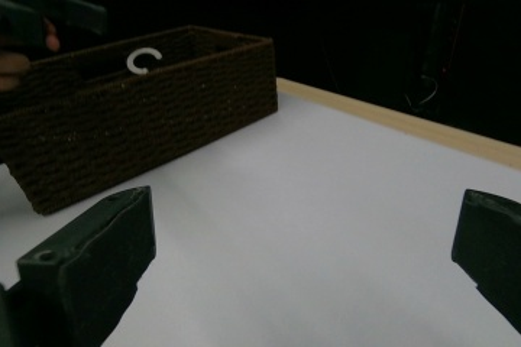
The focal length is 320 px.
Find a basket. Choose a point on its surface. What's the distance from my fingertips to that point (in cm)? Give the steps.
Where the fingertips would meet: pixel (296, 191), depth ≈ 11.2 cm
Basket: pixel (94, 122), depth ≈ 35.6 cm
Forward = object depth - fingertip depth = 35.6 - 11.2 = 24.4 cm
Right of the fingertips ≈ -21.0 cm
Down from the fingertips ≈ -6.5 cm
Straight-line distance = √(forward² + right² + down²) = √(24.4² + (-21.0)² + (-6.5)²) = 32.8 cm
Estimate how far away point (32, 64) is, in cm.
50.6
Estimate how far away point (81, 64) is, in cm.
54.9
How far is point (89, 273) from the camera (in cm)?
6.3
